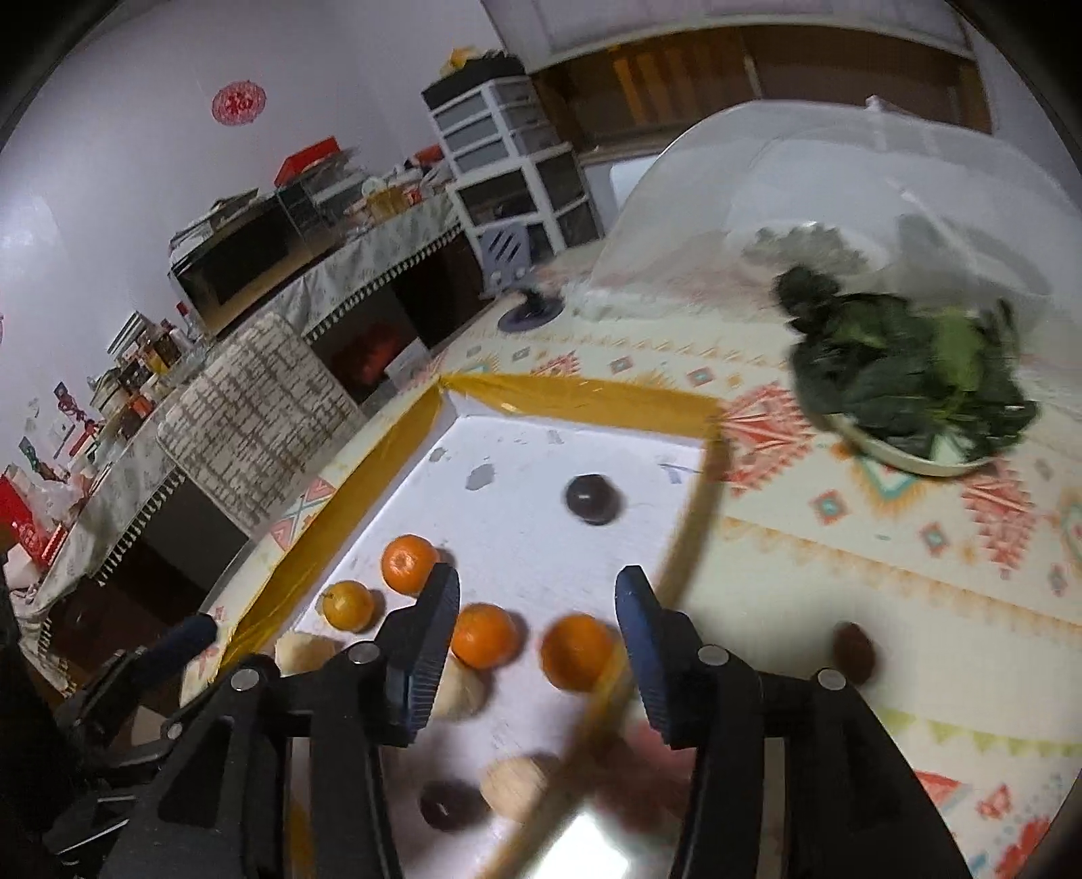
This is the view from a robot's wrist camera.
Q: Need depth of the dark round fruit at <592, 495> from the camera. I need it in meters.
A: Close to 0.224 meters.
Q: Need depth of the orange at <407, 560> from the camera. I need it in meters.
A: Close to 0.226 meters.
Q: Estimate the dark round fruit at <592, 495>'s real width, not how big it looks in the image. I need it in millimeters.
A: 32 millimeters or so.
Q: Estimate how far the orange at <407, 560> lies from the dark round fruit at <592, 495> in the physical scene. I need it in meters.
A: They're about 0.110 meters apart.
